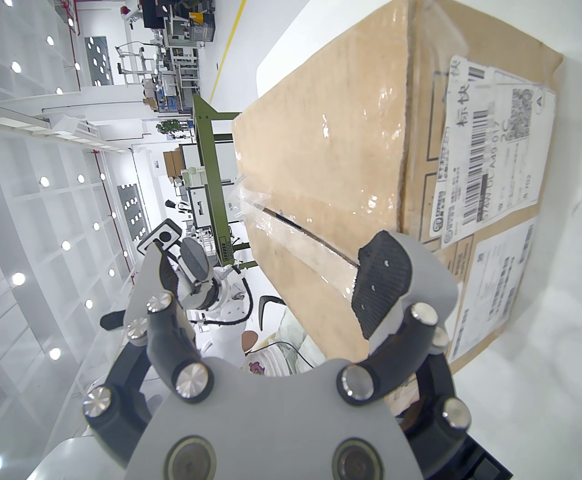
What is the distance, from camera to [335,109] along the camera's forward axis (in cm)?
10.6

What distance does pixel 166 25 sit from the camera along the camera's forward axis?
10.235 feet

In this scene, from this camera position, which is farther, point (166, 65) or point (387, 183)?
point (166, 65)

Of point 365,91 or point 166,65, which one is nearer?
point 365,91

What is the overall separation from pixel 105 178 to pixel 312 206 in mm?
8363

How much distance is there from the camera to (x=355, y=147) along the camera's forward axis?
10.0 centimetres

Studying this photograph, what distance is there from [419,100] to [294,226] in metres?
0.140

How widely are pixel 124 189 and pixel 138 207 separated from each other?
670mm

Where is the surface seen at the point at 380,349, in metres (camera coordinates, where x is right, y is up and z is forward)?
(0.027, -0.034, 0.067)

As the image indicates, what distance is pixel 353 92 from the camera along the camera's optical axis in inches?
3.64

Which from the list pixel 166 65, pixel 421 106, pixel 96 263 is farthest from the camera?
pixel 96 263

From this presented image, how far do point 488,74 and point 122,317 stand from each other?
37.6cm

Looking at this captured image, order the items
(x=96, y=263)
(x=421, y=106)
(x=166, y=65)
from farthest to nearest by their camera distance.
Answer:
(x=96, y=263) > (x=166, y=65) > (x=421, y=106)

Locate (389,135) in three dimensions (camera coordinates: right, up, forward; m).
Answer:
(0.038, 0.041, 0.082)

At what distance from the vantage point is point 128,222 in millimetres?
6380

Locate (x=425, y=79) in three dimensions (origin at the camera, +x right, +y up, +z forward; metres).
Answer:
(0.048, 0.058, 0.073)

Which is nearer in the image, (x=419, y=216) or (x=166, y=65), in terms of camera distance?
(x=419, y=216)

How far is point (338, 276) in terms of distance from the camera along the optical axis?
0.152 m

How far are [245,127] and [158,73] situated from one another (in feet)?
20.767

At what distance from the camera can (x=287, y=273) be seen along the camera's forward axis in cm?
25.0

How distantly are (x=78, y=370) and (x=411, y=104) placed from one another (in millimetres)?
6966

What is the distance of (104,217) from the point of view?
6054 mm

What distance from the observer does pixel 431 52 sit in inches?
2.67
